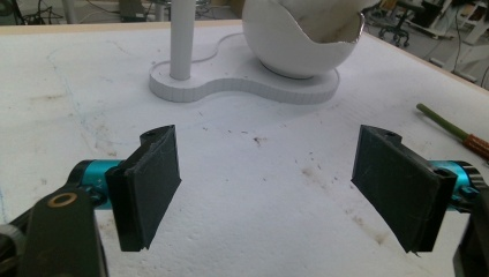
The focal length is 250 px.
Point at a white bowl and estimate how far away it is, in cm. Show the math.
Position in the image: (298, 58)
Edge pixels: (243, 33), (351, 49)
Apparent span = √((351 − 243)² + (49 − 33)²) = 109 px
True span ≈ 11.8 cm
Distance from the camera = focal length × true span ÷ apparent span = 250 × 11.8 ÷ 109 = 27.1 cm
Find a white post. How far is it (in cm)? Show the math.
Position in the image: (182, 59)
Edge pixels: (171, 40), (192, 40)
Apparent span = 192 − 171 = 21 px
True span ≈ 1.8 cm
Distance from the camera = focal length × true span ÷ apparent span = 250 × 1.8 ÷ 21 = 21.4 cm
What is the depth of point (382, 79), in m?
0.407
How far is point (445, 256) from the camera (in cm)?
17.6
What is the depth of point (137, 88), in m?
0.245
